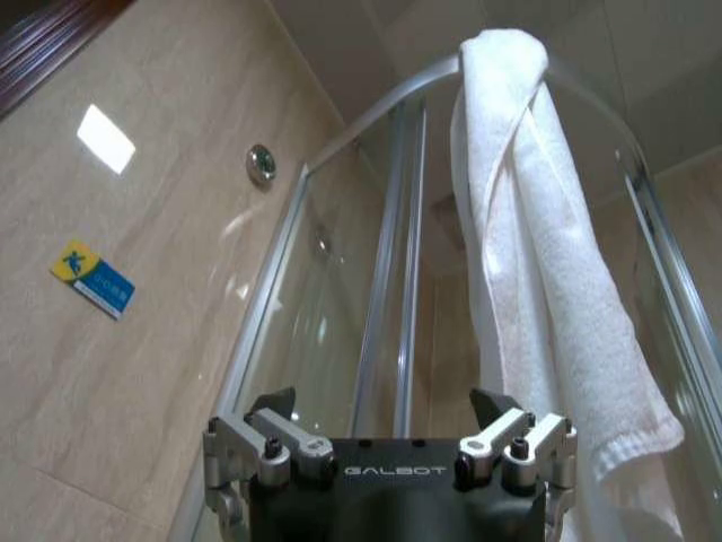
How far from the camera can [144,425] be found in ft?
2.154

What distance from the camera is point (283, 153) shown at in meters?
1.122

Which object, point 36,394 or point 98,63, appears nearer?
point 36,394

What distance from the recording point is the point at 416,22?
1.164m

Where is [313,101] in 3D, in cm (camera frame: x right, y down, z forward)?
(-18.0, -47.0, 130.5)

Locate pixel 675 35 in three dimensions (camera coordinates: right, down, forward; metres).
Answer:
(0.906, -0.526, 1.061)

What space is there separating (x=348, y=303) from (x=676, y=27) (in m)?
1.120

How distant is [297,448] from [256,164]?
3.149ft

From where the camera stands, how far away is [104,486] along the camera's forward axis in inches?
23.24

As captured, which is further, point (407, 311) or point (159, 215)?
point (159, 215)

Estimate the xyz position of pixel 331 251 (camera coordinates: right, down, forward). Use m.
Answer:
(-0.100, -0.060, 1.129)

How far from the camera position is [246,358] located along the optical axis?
815 mm

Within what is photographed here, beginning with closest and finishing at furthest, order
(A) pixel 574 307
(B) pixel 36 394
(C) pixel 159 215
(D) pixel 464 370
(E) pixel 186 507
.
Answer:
(A) pixel 574 307, (B) pixel 36 394, (E) pixel 186 507, (C) pixel 159 215, (D) pixel 464 370

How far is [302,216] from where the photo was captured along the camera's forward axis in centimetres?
107.3

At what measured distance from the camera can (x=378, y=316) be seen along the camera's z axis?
590mm

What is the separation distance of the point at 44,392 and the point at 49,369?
0.088 feet

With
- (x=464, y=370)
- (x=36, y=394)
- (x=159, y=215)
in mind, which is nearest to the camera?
(x=36, y=394)

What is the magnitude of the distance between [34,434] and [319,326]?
0.585 m

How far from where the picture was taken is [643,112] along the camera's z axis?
1.191m

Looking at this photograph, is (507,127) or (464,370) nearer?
(507,127)

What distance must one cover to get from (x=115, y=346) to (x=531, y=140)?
29.17 inches

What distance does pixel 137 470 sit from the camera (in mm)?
630

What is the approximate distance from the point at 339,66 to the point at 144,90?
66.7 centimetres
